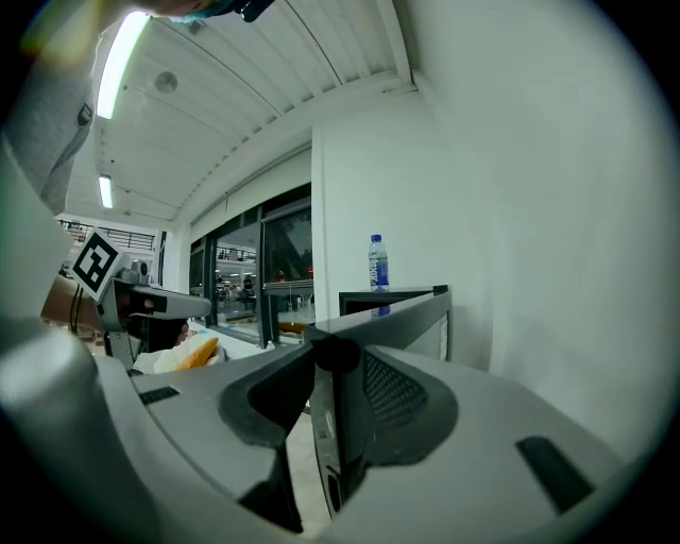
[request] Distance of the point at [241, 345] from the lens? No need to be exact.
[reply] The depth is 6 ft.
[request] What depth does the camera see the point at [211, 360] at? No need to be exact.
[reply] Somewhere near 4 ft.
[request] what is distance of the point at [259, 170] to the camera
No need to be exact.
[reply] Maybe 6 ft.
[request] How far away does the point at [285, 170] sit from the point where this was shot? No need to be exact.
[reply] About 5 ft.
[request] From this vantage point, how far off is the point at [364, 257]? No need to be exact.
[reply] Depth: 3 ft.
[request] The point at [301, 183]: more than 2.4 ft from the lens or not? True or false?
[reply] true
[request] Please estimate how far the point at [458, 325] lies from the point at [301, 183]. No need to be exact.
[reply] It's about 6 ft.
